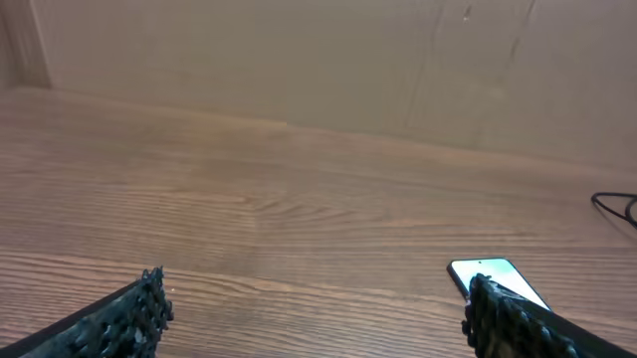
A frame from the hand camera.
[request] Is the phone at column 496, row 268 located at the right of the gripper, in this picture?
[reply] Yes
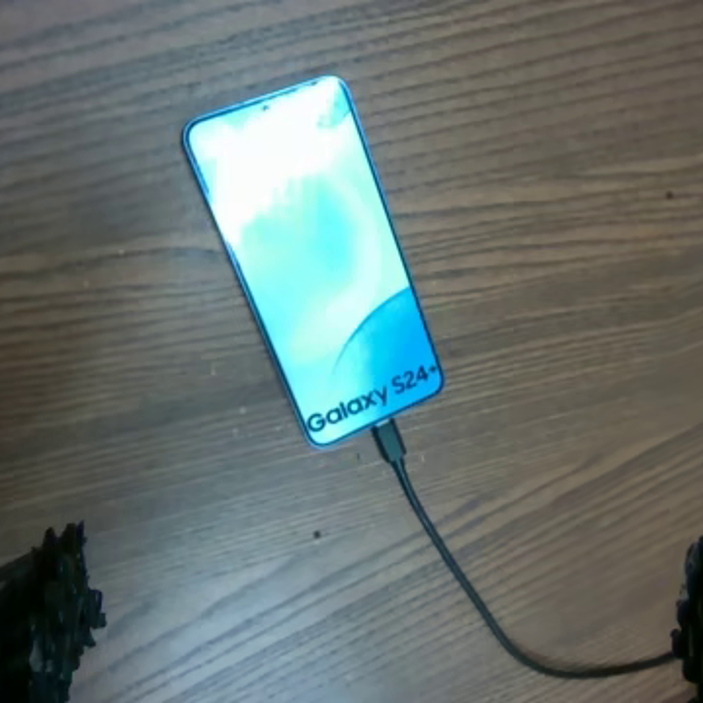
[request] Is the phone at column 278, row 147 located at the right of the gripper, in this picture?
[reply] No
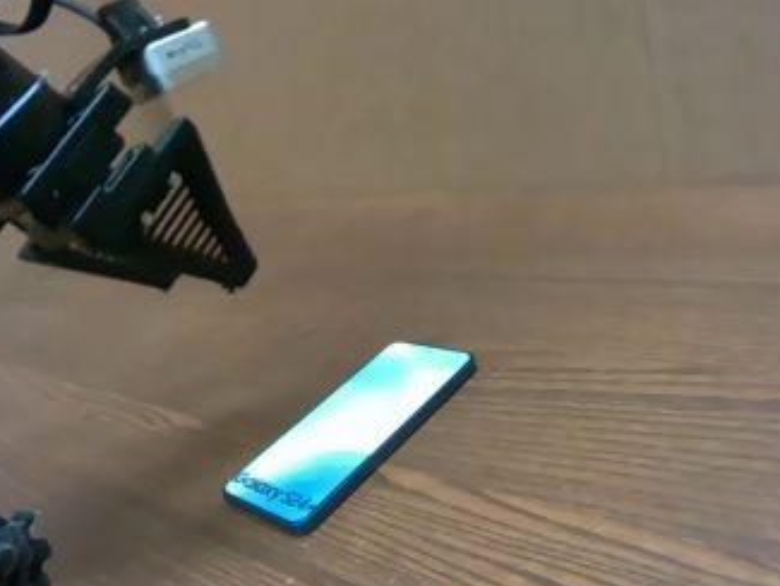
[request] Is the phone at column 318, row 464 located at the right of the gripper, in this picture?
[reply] No
